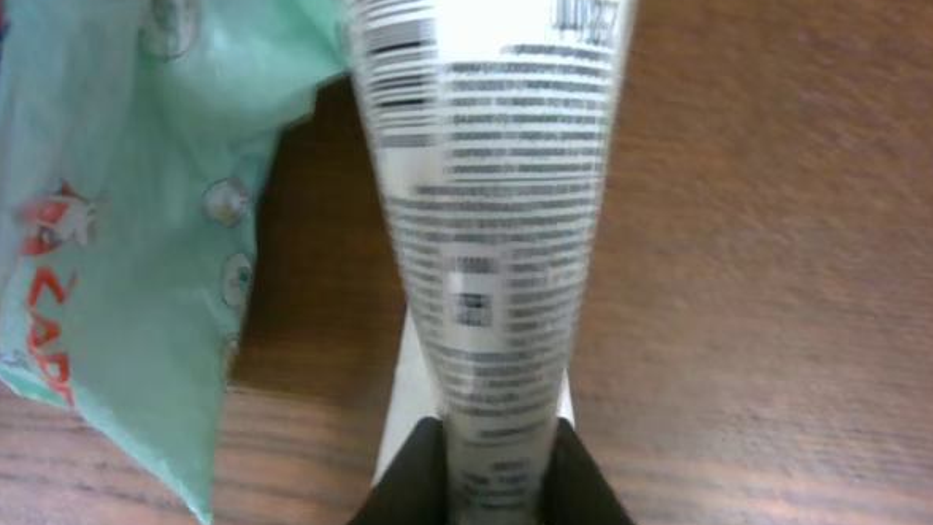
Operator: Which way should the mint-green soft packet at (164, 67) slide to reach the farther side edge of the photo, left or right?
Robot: right
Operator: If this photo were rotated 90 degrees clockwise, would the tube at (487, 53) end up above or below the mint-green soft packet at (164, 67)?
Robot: below
